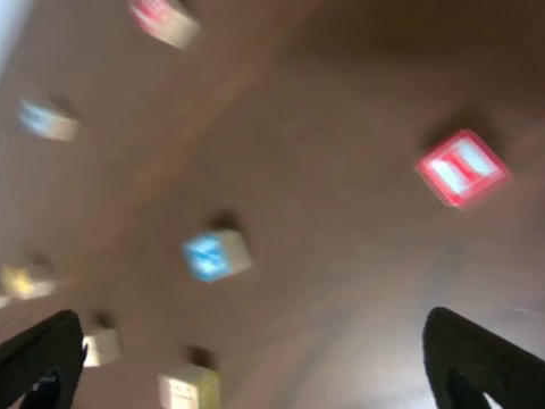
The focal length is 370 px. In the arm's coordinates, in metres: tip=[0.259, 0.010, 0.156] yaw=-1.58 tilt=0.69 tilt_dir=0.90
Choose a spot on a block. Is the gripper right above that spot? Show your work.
Block: pixel (217, 251)
Going straight down, the gripper lands at: (391, 252)
Error right in the image: about -0.118 m
Error up in the image: about -0.006 m
Image right, in the arm's axes = (cos(yaw), sin(yaw)) = (cos(-1.58), sin(-1.58)) = (-0.009, -1.000)
Image up, in the arm's axes = (-sin(yaw), cos(yaw)) = (1.000, -0.009)
Move = error right * image right + error up * image up = -0.118 * (-0.009, -1.000) + (-0.006) * (1.000, -0.009) = (-0.005, 0.118) m
Target = tip + move = (0.259, 0.010) + (-0.005, 0.118) = (0.254, 0.128) m
Length of the move = sqrt((-0.005)^2 + 0.118^2) = 0.118 m
Lined up (within 0.02 m)? 0.118 >= 0.02, so no
